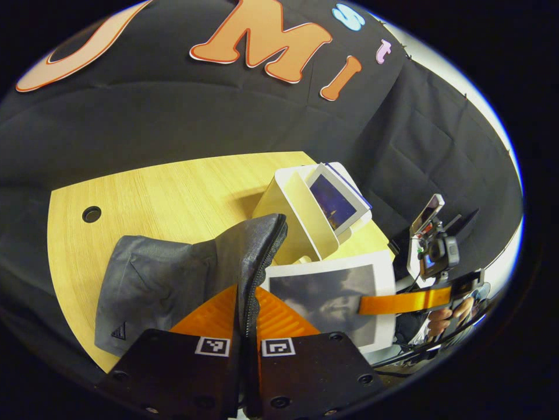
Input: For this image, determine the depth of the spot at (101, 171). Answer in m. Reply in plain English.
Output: Depth: 0.341 metres.
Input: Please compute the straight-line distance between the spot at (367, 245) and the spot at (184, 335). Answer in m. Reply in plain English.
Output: Approximately 0.782 metres.
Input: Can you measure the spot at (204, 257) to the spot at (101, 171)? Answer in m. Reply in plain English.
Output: Best guess: 0.433 metres.
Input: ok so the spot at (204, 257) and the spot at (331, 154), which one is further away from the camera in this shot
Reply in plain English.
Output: The more distant is the spot at (331, 154).
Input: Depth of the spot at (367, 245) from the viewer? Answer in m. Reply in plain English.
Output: About 0.713 metres from the camera.
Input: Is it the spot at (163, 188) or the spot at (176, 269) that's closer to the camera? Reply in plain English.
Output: the spot at (176, 269)
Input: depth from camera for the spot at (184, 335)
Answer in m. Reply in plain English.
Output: The spot at (184, 335) sits about 0.059 metres away.
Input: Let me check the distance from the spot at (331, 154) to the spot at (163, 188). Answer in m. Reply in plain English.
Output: About 1.047 metres.
